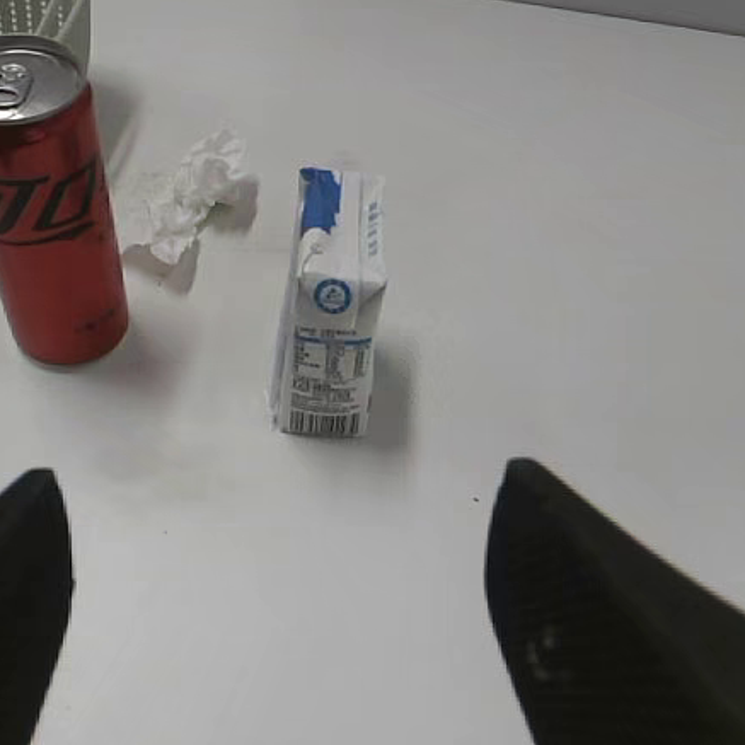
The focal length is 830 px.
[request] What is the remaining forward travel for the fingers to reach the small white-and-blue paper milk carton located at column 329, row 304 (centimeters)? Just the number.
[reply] 18.9
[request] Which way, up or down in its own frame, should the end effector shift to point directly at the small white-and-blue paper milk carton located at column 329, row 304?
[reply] down
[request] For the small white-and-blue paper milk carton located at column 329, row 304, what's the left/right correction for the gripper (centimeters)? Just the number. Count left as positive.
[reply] -2.0
